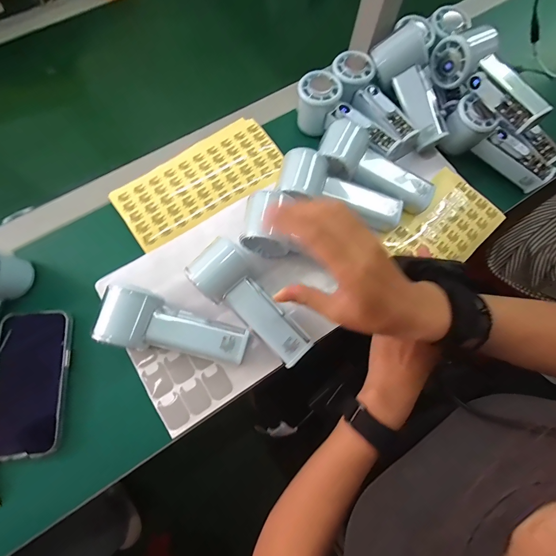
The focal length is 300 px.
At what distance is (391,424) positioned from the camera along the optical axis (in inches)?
11.70

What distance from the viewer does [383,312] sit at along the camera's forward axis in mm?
245

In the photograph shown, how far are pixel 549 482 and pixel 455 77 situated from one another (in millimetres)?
439

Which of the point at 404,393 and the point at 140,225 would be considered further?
the point at 140,225

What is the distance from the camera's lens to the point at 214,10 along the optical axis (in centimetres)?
56.6

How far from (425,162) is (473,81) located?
103 millimetres

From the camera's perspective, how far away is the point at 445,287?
275 millimetres

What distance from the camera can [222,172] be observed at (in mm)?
407

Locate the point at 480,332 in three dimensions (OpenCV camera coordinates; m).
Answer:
(0.172, 0.046, 0.258)

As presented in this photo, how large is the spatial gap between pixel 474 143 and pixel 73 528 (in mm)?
1033

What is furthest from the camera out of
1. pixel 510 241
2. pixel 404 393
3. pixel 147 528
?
pixel 147 528

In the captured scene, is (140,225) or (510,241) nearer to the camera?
(140,225)

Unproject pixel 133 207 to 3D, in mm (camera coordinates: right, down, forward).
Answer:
(-184, -90, 386)

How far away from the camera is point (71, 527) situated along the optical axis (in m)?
0.65

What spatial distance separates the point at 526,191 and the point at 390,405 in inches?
14.23

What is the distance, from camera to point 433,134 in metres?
0.40

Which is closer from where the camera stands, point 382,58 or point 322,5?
point 382,58

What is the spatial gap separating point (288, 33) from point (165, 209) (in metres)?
0.63

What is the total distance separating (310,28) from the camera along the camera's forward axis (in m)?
0.73

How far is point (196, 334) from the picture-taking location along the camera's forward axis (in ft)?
1.03

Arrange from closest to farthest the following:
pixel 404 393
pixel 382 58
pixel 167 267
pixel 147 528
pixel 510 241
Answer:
pixel 404 393 → pixel 167 267 → pixel 382 58 → pixel 510 241 → pixel 147 528

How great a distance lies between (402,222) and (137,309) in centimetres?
33.6

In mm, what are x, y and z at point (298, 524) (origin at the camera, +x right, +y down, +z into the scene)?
(19, 237, 292)
